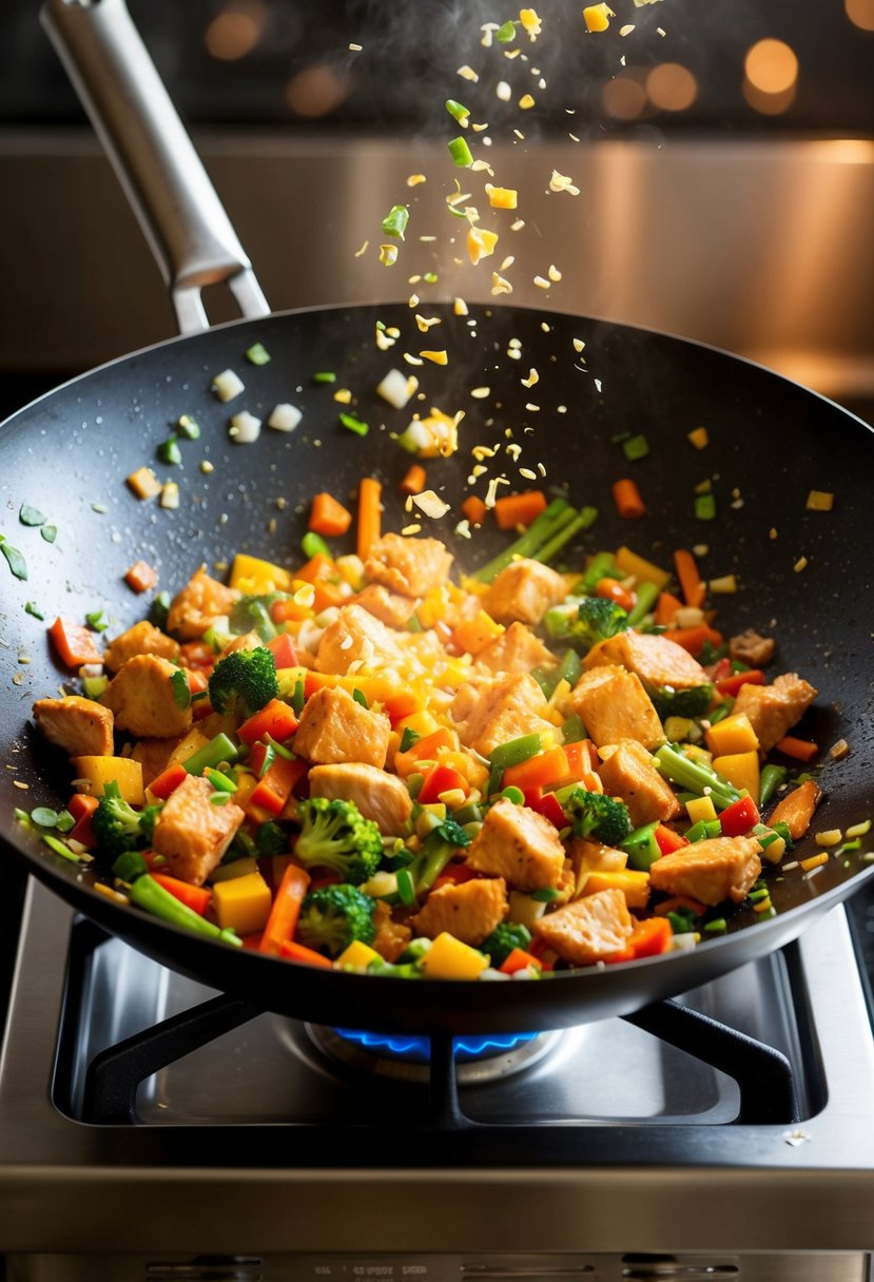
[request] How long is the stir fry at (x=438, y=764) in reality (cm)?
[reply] 27.5 cm.
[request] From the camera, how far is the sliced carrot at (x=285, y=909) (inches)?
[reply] 25.8 in.
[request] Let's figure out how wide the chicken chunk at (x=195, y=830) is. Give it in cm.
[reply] 3.4 cm.
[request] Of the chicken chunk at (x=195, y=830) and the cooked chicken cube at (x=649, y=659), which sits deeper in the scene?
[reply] The cooked chicken cube.
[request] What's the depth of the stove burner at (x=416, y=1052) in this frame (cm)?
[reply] 66.4 cm.
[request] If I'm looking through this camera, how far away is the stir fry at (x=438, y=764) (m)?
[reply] 0.709 m.
